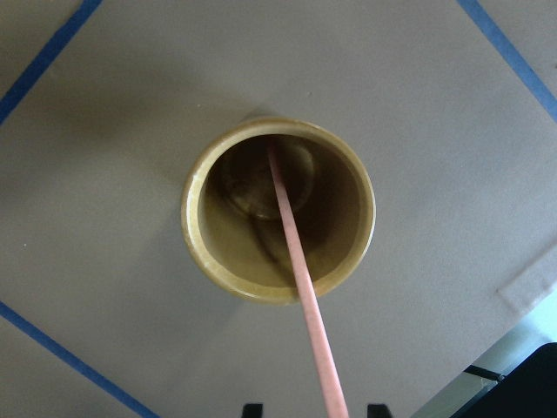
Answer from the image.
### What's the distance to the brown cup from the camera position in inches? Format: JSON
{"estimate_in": 11.0}

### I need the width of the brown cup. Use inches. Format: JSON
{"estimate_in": 3.3}

